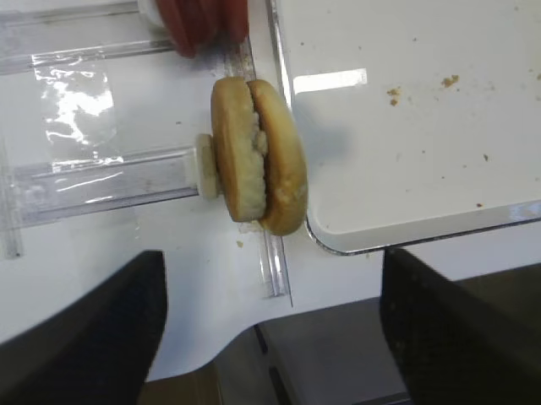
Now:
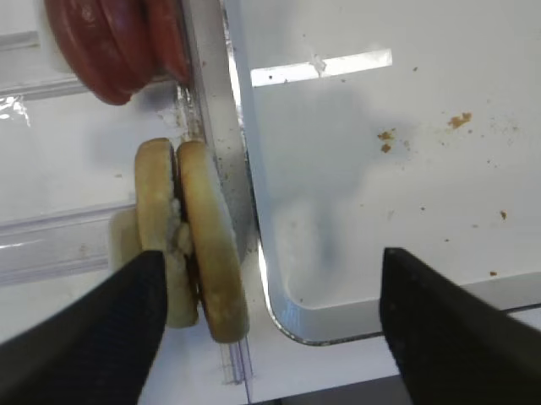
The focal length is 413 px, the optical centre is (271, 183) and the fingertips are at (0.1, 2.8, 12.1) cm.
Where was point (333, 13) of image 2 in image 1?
out of view
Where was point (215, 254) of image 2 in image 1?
[289, 149]
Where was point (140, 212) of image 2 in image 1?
[231, 119]
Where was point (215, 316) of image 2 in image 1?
[284, 200]
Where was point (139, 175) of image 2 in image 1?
[226, 94]
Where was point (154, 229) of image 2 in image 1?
[242, 131]
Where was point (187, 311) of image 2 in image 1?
[262, 199]
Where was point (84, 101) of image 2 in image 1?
[150, 62]
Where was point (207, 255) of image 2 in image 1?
[283, 149]
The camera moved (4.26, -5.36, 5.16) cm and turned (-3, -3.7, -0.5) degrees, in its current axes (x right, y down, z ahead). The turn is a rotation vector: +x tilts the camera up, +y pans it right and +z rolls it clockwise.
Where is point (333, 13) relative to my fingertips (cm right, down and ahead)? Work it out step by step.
Same point in image 1: out of view, so can't triangulate
Depth ≈ 23.6 cm
Right of the camera = (x - centre x) * depth / focal length = (333 - 271) * 23.6 / 413 = 3.5 cm
Down from the camera = (y - centre y) * depth / focal length = (13 - 183) * 23.6 / 413 = -9.7 cm
Offset = (right, down, depth) - fingertips = (3.5, -9.7, 23.6) - (0.1, 2.8, 12.1) = (3.4, -12.5, 11.5) cm
Is that point where the fingertips would close? no
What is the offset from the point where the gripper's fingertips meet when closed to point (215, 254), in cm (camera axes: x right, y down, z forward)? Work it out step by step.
Same point in image 1: (289, 149)
Lens distortion: small
Corrected for the turn = (289, 149) rotated by (3, 3.7, 0.5) degrees = (316, 127)
Shift in y = 127 - 254 = -127 px
Pixels from centre = 127 - 183 = -56 px
Depth = (focal length * move down - pixels from centre * move ahead) / shift = (413 * (-5.36) - (-56) * 5.16) / (-127) = (-2213.68 - (-288.96)) / (-127) = -1924.72 / (-127) = 15.2 cm
Right of the camera = (x - centre x) * depth / focal length = (215 - 271) * 15.2 / 413 = -2.1 cm
Down from the camera = (y - centre y) * depth / focal length = (254 - 183) * 15.2 / 413 = 2.6 cm
Offset = (right, down, depth) - fingertips = (-2.1, 2.6, 15.2) - (0.1, 2.8, 12.1) = (-2.2, -0.2, 3.1) cm
Is that point where the fingertips would close? no
